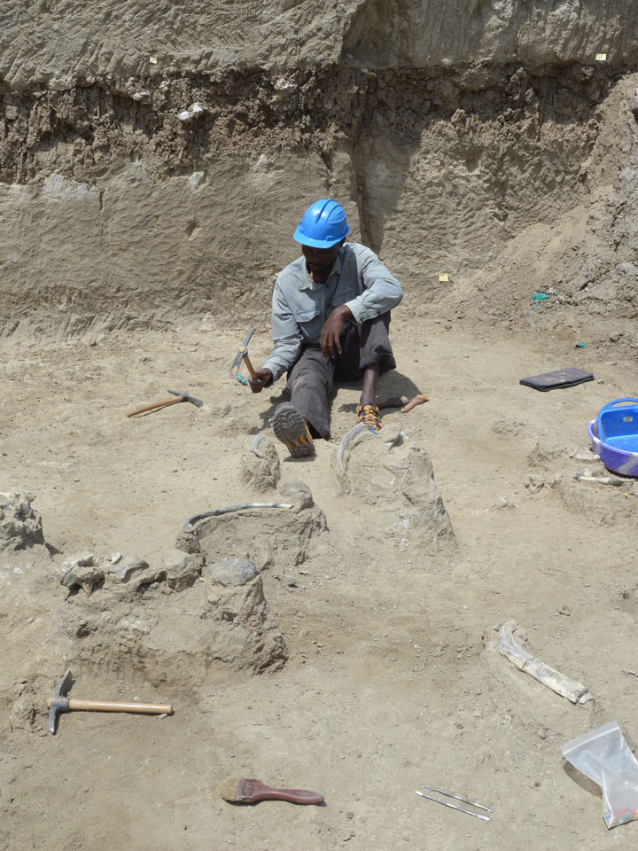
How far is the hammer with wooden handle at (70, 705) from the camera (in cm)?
291.2
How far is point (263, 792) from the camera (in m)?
2.59
